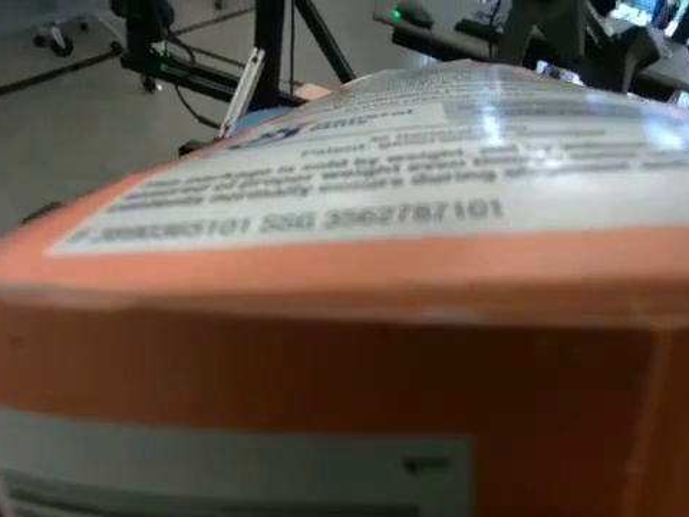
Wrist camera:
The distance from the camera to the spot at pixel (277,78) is 31.2 in.
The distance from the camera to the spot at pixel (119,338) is 1.7 in.
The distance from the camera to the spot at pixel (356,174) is 2.4 in.
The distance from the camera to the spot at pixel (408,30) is 47.2 in.
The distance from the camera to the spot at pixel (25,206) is 58.6 in.
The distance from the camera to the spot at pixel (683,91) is 39.6 in.
